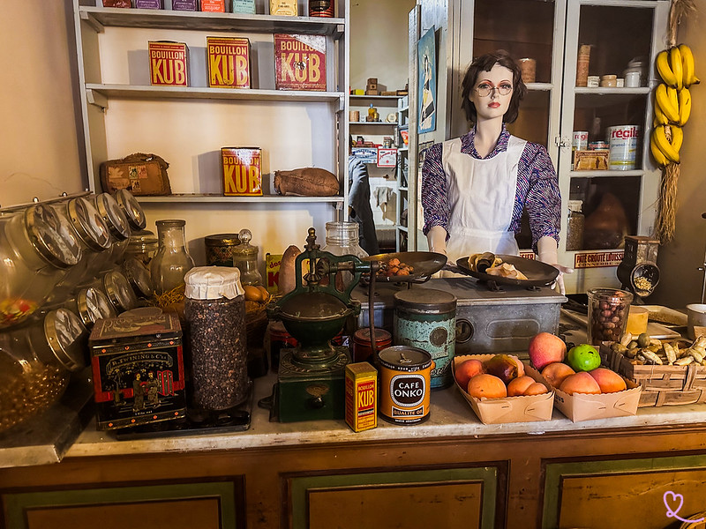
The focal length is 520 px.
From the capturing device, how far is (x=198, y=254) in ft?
8.41

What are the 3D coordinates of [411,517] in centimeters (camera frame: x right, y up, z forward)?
(14, -59, 120)

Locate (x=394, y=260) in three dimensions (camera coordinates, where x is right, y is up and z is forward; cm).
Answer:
(12, 1, 151)

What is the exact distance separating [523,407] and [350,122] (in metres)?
5.36

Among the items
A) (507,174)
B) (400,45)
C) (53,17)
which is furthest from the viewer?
(400,45)

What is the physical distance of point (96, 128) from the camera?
2.26 metres

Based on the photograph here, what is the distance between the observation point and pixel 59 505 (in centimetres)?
110

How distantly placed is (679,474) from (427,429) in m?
0.67

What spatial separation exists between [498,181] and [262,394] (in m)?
1.66

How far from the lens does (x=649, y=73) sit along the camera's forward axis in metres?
2.90

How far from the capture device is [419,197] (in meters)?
3.34

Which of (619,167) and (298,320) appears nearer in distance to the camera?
(298,320)

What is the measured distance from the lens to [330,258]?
121cm

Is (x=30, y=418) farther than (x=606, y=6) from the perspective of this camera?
No

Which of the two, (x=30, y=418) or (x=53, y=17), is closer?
(x=30, y=418)

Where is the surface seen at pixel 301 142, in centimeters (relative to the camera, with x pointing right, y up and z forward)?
(-26, 60, 255)

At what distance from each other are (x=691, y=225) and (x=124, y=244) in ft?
9.52

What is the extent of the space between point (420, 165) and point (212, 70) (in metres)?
1.48

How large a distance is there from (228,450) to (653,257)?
2.42 meters

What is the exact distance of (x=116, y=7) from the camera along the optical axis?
2.10m

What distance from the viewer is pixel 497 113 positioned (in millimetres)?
2412

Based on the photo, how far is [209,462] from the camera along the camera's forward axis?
1.12 meters

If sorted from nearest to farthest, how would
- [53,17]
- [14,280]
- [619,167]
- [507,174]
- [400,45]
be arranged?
[14,280] < [53,17] < [507,174] < [619,167] < [400,45]
